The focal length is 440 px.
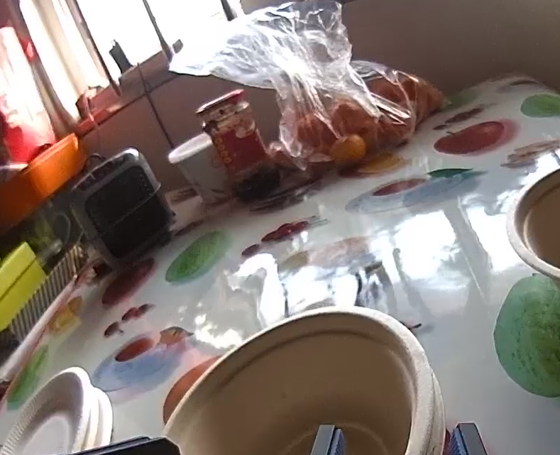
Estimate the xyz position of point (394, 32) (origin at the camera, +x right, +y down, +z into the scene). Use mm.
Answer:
(163, -324, 647)

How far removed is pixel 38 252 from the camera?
785 millimetres

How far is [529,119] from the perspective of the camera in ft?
1.342

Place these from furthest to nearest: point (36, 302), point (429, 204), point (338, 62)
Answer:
point (36, 302), point (338, 62), point (429, 204)

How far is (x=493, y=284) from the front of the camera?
0.234 m

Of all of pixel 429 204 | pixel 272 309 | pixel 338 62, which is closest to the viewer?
pixel 272 309

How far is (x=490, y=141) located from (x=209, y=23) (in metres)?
0.568

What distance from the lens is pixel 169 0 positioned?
0.738m

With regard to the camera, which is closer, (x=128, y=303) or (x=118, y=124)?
(x=128, y=303)

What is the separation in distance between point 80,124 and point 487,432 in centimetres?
94.2

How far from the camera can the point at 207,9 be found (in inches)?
29.00

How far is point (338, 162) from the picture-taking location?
50.7 centimetres

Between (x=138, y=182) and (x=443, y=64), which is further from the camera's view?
(x=443, y=64)

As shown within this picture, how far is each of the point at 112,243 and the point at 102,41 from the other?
0.495 m

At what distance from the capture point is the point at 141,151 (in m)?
0.864

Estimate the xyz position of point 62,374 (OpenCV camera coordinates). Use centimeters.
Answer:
(-19.4, 11.0, 32.9)

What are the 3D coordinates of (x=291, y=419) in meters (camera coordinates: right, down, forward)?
(0.003, 0.090, 0.194)

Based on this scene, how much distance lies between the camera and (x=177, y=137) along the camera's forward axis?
84.3 centimetres

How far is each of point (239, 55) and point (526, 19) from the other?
44.8cm

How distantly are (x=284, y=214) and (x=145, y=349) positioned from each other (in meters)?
0.200

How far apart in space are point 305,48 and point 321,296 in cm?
38.3

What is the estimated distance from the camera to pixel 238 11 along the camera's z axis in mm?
739

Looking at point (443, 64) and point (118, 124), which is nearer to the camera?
point (443, 64)
